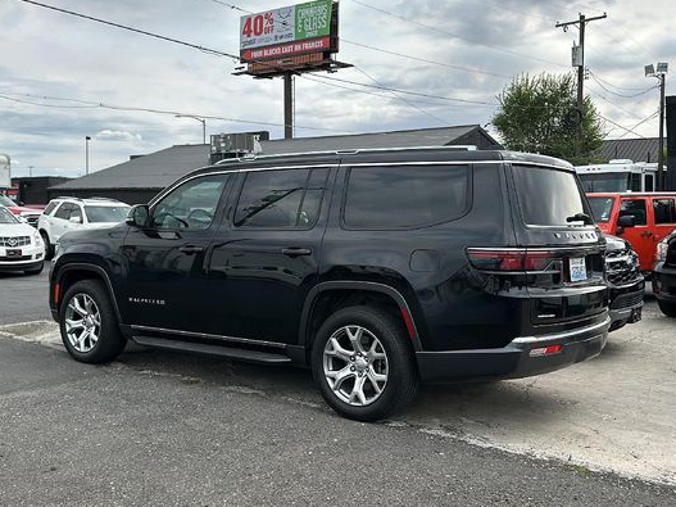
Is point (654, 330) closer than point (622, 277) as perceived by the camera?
No

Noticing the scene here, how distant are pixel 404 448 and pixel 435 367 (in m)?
0.57

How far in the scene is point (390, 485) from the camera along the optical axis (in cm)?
393

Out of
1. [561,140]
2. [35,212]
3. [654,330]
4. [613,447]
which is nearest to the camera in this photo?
[613,447]

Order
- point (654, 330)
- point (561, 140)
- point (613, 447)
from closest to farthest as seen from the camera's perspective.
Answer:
1. point (613, 447)
2. point (654, 330)
3. point (561, 140)

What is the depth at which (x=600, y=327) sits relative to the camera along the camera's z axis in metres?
5.19

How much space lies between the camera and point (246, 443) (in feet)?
14.9

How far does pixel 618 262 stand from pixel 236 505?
5.06 meters

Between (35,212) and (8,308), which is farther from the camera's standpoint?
(35,212)

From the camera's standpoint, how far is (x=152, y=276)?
20.1 ft

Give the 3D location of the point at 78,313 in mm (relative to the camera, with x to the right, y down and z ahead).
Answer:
(-2478, 576, 6849)

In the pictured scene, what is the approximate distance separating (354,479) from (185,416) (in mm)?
1610

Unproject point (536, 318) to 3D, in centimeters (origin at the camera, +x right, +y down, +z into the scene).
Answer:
(127, 42, 461)

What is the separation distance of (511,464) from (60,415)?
3.11 meters

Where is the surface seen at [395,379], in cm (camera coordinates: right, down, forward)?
(39, 84, 483)

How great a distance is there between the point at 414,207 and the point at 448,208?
0.25 meters

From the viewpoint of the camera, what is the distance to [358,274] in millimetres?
4997

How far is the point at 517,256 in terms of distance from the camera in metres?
4.56

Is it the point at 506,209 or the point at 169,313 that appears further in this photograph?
the point at 169,313

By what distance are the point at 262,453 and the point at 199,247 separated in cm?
206

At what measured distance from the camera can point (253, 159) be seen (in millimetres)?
5890

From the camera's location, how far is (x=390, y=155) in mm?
5195

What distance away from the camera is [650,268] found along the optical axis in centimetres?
1183
